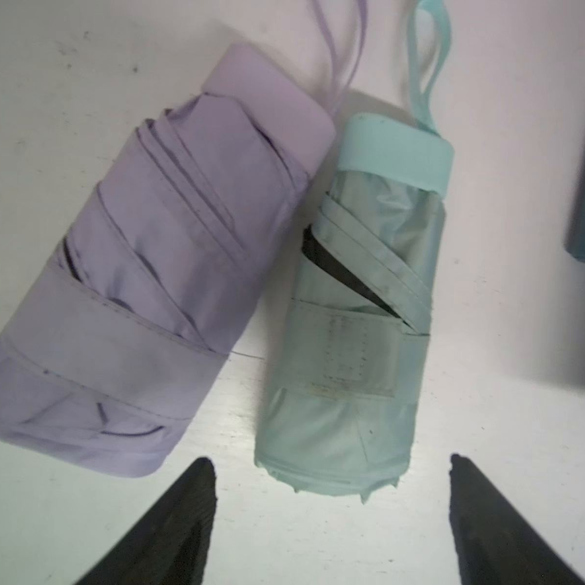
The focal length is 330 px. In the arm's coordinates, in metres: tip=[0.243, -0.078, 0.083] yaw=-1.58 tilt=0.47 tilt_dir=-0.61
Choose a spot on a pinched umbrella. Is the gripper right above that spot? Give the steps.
Pinched umbrella: at (346, 379)
Going straight down, the gripper lands at: (311, 412)
Error right in the picture ≈ 0.015 m
Error up in the picture ≈ 0.012 m
Picture right, in the arm's axes = (cos(yaw), sin(yaw)) = (cos(-1.58), sin(-1.58)) = (-0.009, -1.000)
Picture up, in the arm's axes = (-sin(yaw), cos(yaw)) = (1.000, -0.009)
Move = error right × picture right + error up × picture up = 0.015 × (-0.009, -1.000) + 0.012 × (1.000, -0.009) = (0.012, -0.015) m
Target = tip + move = (0.243, -0.078) + (0.012, -0.015) = (0.255, -0.093) m
Length of the move = √(0.012² + (-0.015)²) = 0.019 m
Lined up (within 0.02 m)? 0.019 < 0.02, so yes
